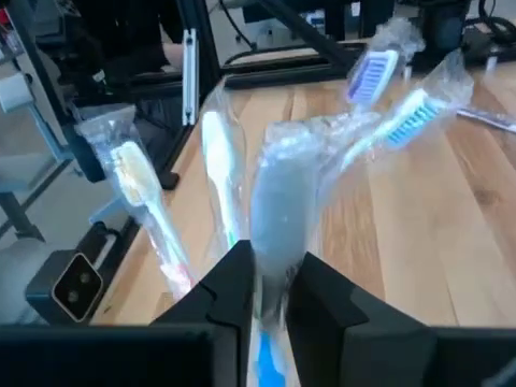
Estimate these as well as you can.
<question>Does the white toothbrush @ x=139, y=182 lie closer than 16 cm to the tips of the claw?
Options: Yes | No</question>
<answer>Yes</answer>
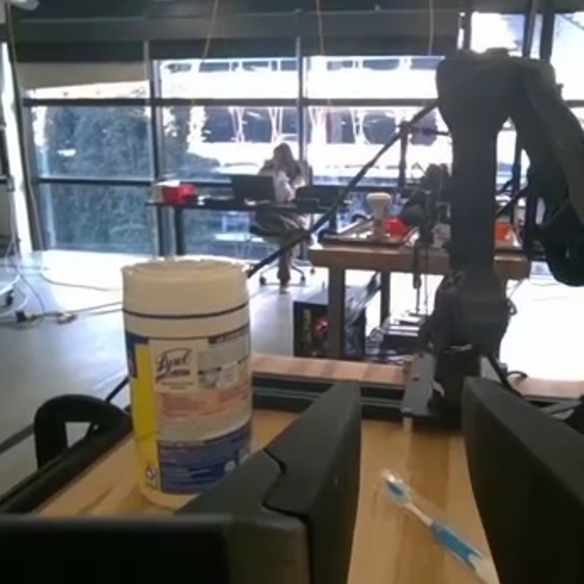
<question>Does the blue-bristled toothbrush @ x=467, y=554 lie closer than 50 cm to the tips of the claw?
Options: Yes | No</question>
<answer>Yes</answer>
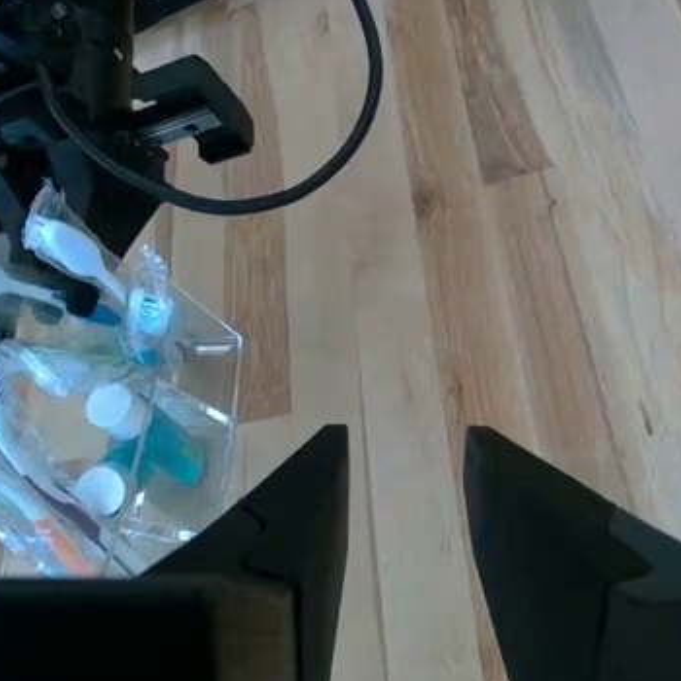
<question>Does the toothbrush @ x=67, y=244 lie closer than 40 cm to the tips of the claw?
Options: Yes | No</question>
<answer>Yes</answer>
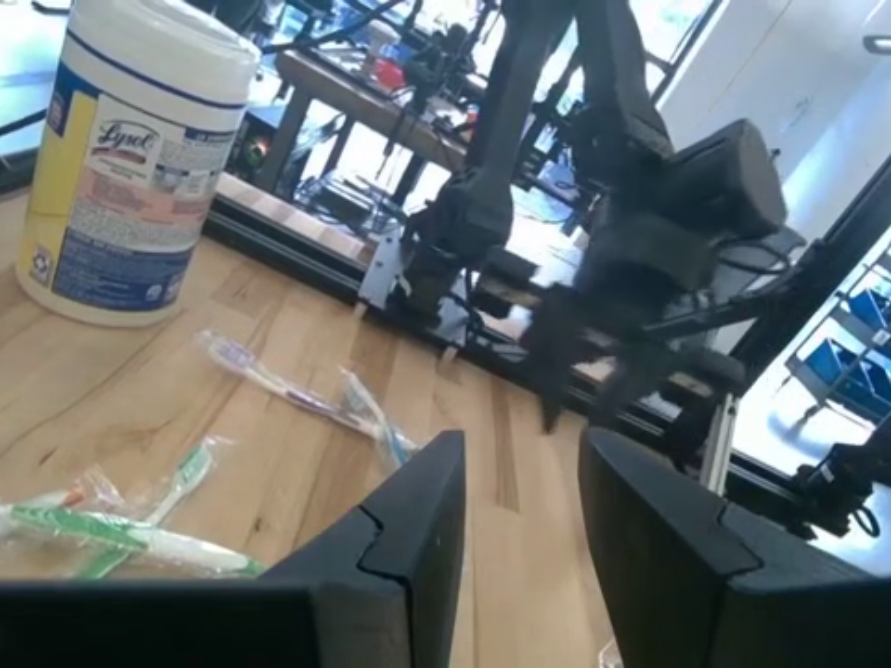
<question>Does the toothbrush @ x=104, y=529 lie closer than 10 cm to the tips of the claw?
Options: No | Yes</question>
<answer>No</answer>
